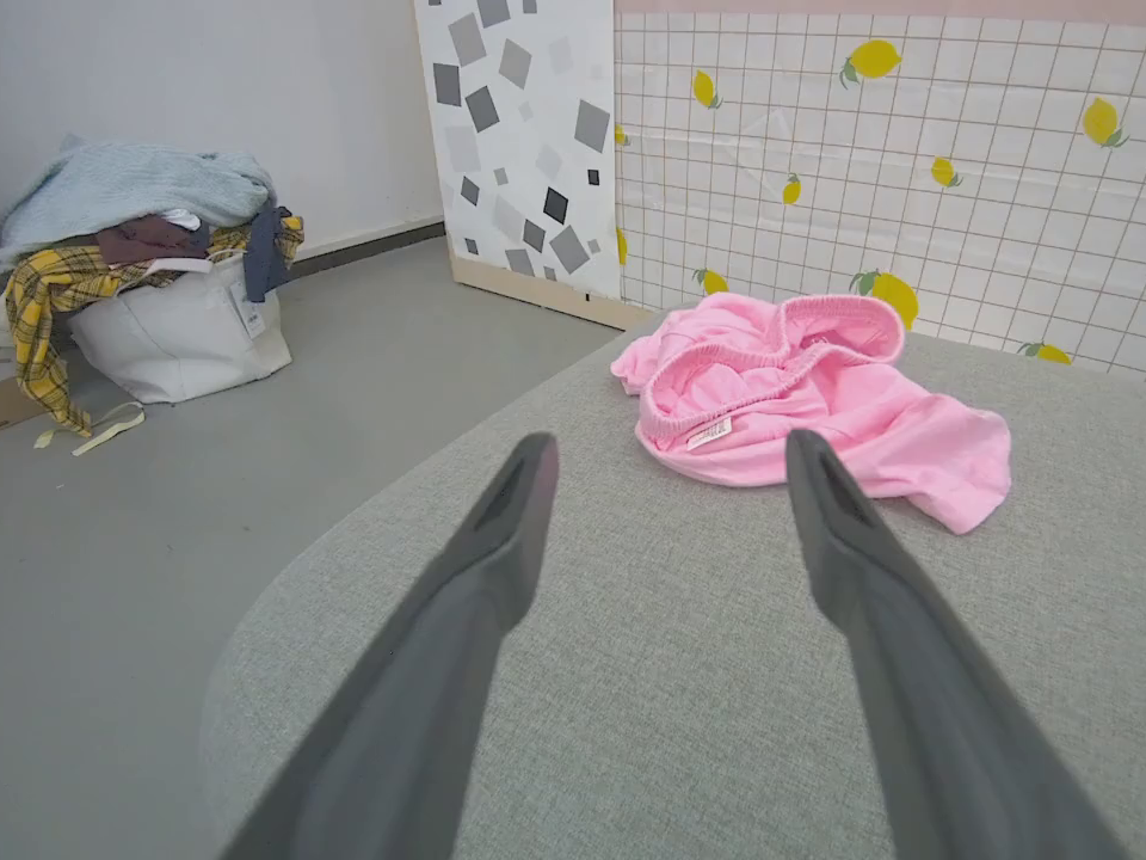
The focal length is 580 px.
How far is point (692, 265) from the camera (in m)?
1.16
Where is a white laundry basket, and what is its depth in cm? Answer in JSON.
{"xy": [162, 321], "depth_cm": 103.4}
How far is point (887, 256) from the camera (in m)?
0.95
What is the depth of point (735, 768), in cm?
20.3
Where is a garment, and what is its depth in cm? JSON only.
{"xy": [808, 401], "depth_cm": 33.3}
